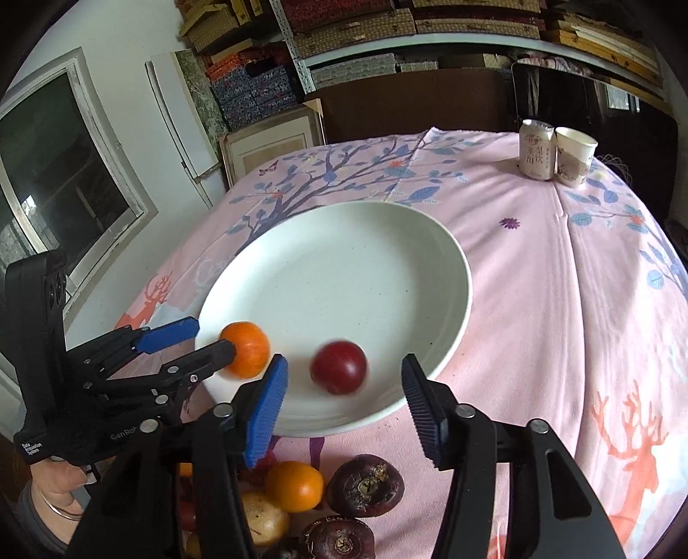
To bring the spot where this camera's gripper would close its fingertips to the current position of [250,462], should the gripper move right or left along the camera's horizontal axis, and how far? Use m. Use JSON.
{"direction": "left", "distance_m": 0.030}

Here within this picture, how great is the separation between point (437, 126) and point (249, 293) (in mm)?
1080

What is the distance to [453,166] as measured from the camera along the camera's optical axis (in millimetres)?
384

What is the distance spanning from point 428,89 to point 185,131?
1261 mm

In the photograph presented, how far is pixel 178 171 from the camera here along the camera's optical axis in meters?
1.115

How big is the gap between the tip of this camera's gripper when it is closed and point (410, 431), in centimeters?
7.8

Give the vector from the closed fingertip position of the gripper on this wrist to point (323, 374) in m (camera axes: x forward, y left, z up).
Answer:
(0.042, 0.016, -0.018)

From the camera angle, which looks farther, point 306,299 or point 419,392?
point 306,299

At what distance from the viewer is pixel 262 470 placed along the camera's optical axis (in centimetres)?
14.4

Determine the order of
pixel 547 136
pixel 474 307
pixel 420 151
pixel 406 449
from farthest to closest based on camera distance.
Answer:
pixel 420 151
pixel 547 136
pixel 474 307
pixel 406 449

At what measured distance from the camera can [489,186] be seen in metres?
0.324

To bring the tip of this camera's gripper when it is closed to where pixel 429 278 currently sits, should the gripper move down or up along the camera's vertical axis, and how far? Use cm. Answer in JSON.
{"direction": "up", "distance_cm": 4.9}

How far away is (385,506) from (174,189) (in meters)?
1.541

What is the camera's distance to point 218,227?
45.2 cm

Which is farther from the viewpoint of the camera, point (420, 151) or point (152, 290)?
point (420, 151)

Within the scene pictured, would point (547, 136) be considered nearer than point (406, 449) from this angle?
No

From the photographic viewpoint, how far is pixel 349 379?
0.170 meters

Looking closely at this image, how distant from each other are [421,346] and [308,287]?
0.134 m

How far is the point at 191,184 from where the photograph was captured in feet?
3.968

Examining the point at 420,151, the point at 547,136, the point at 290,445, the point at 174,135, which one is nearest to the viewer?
the point at 290,445

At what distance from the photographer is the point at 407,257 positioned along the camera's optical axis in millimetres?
253

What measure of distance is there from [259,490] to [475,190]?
415 millimetres

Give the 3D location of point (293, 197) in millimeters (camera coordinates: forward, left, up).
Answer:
(447, 94, 172)

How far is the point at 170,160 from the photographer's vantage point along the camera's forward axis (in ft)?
3.444

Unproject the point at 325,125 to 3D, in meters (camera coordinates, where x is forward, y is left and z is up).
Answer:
(1.077, 0.098, 0.798)

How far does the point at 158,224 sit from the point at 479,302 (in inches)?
56.15

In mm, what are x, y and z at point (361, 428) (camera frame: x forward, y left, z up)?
(170, -11, -96)
